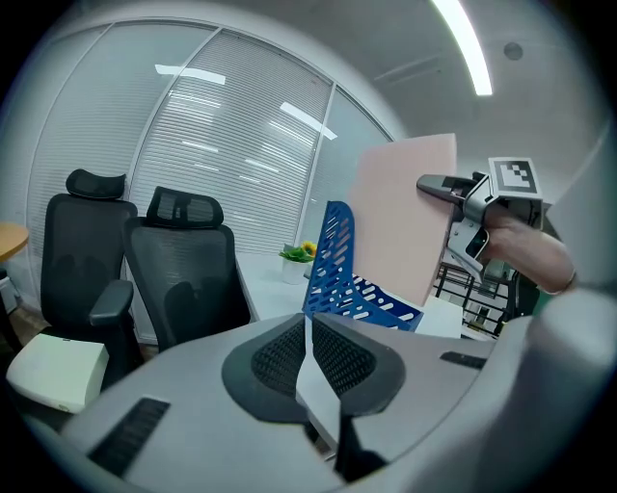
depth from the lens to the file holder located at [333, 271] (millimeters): 310
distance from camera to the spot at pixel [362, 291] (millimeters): 322
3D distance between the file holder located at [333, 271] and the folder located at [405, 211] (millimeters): 185
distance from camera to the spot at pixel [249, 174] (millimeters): 777
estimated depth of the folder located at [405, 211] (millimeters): 218
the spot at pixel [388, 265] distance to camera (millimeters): 234
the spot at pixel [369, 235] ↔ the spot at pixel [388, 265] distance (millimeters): 69
